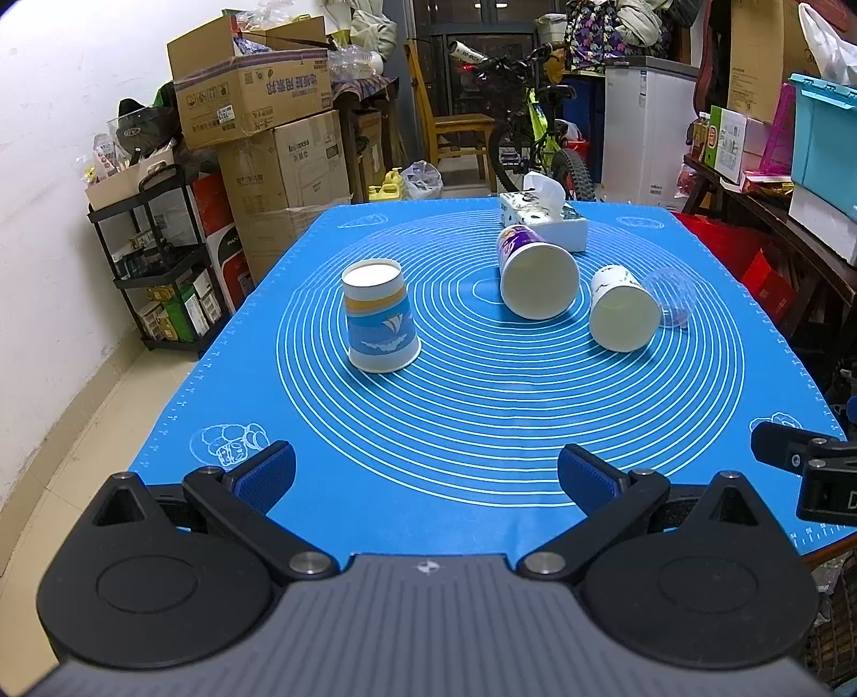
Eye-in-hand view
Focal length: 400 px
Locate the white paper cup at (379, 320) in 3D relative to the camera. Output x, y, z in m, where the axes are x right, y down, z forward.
-0.042, -0.024, 0.331
